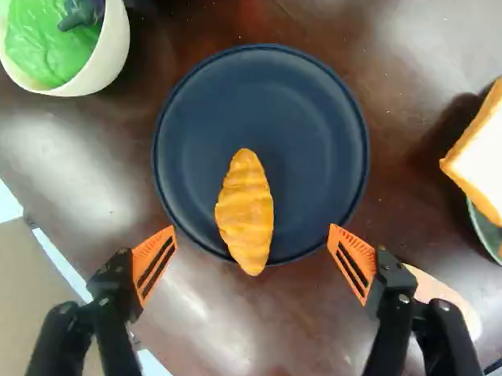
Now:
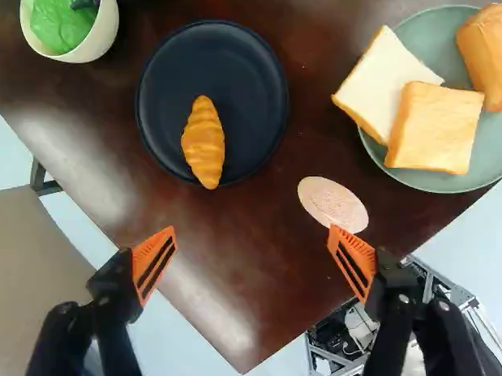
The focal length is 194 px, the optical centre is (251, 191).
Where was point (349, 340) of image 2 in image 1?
out of view
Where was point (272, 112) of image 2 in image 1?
[341, 171]
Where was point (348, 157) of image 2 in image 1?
[443, 235]
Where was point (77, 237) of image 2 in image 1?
hidden
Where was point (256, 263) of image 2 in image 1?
[308, 360]
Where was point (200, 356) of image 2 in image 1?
out of view
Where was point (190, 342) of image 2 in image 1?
hidden
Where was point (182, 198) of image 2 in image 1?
[211, 272]
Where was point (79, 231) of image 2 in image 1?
hidden
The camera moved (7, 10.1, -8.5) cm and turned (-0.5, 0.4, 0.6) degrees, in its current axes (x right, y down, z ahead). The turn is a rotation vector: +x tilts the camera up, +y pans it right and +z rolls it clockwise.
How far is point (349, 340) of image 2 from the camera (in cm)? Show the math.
In image 1: out of view, so can't triangulate
Depth ≈ 77.0 cm
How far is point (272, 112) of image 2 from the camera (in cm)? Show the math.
In image 1: (341, 171)
Lens distortion: small
With the camera's turn undone = (341, 171) rotated by (0.5, -0.4, -0.6) degrees = (339, 168)
Disparity in x = 339 − 272 = 67 px
Pixels from centre = 339 − 251 = 88 px
Depth = (focal length × move right − pixels from centre × move ahead) ÷ disparity = (194 × 7 − 88 × (-8.5)) ÷ 67 = (1358 − (-748)) ÷ 67 = 2106 ÷ 67 = 31.4 cm
